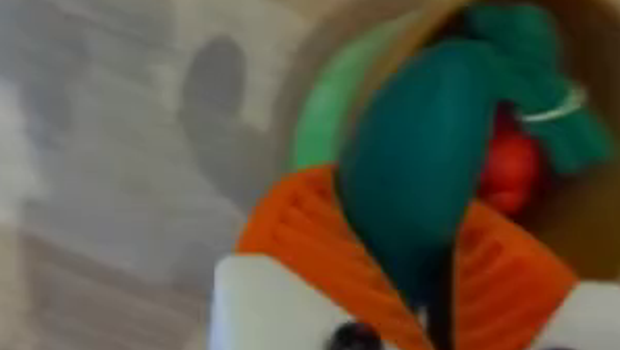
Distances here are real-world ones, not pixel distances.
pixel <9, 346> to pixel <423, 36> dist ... 209 mm
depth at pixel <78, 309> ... 321 mm
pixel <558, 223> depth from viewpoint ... 354 mm
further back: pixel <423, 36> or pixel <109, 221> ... Pixel <109, 221>
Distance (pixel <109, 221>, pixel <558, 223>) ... 197 mm
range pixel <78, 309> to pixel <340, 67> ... 154 mm
